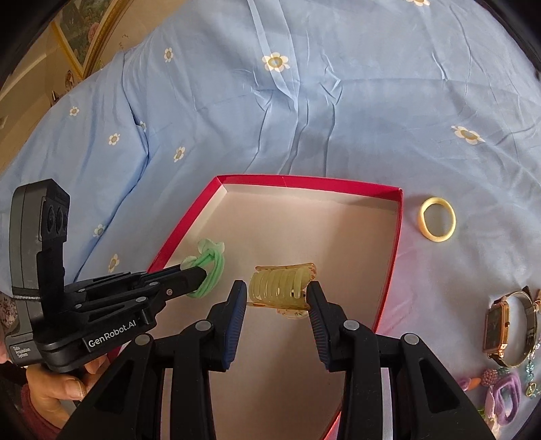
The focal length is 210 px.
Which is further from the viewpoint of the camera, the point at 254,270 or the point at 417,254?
the point at 254,270

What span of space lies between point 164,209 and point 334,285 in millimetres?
329

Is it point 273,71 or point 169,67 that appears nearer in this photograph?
point 273,71

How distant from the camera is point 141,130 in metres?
0.56

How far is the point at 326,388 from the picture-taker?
103 millimetres

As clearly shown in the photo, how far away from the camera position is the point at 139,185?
1.743 feet

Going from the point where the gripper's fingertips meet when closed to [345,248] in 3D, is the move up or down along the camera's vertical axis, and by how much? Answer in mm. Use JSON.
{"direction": "up", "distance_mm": 24}

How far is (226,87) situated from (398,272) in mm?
437

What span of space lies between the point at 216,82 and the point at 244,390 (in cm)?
50.5

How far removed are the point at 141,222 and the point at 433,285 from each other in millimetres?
472

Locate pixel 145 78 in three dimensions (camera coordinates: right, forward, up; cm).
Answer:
(-40.4, 41.7, 48.0)

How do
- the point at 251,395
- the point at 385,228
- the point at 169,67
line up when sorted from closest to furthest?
the point at 251,395
the point at 385,228
the point at 169,67

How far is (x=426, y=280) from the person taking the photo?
0.392ft

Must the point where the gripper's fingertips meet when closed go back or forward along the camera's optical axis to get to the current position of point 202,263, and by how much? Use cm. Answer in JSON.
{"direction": "forward", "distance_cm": 3.8}

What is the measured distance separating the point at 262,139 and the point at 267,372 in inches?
13.29

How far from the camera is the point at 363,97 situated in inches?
9.97

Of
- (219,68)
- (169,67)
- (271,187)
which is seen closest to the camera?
(271,187)

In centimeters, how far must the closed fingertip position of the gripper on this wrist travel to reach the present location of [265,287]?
1.1

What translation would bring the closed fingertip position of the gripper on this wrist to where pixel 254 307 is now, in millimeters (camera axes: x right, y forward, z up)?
(-17, 30, -24)

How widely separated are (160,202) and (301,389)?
1.304 ft

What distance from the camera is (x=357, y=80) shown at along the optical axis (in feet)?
0.82

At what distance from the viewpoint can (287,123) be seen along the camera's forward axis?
0.32 m

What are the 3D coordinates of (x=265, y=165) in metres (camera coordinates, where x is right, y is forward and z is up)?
(-0.014, 0.304, 0.101)

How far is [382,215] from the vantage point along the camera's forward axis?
0.528ft

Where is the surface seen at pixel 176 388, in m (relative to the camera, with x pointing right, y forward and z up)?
(-0.030, 0.044, -0.047)

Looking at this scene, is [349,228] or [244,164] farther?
[244,164]

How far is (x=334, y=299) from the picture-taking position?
140mm
